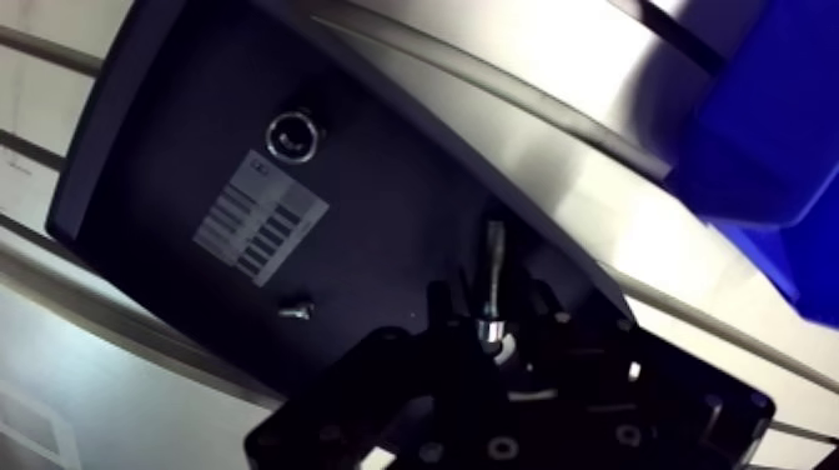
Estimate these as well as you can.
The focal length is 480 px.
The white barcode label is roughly 3.6 centimetres across.
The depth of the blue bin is 11.5 centimetres.
